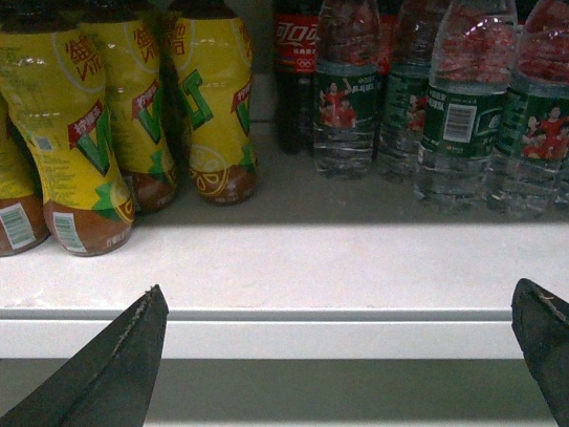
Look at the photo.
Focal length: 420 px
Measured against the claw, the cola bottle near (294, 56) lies left.
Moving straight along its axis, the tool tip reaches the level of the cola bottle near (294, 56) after 400 mm.
